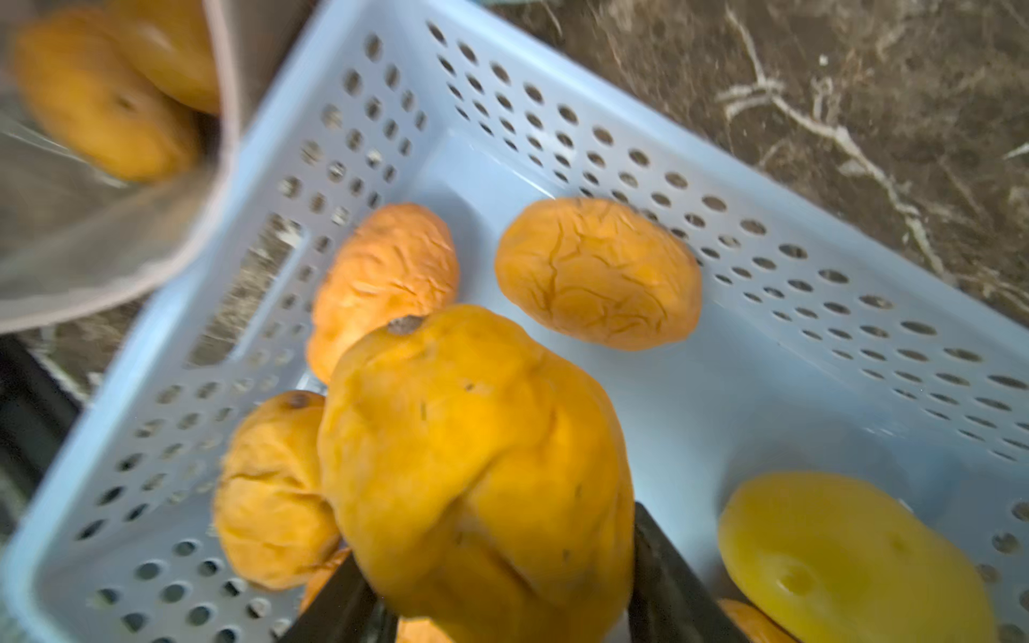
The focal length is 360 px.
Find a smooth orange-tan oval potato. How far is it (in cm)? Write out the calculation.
Pixel: (591, 269)
Endpoints: (502, 237), (701, 306)
Apparent span = √((701 - 502)² + (306 - 237)²) = 211 px
True span ≈ 8.6 cm
Depth = focal length × true span / apparent span = 360 × 8.6 / 211 = 14.7 cm
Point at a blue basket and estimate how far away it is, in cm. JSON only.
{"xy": [841, 367], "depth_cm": 16.7}
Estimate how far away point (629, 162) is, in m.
0.132
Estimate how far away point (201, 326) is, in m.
0.135
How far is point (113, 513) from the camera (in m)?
0.145
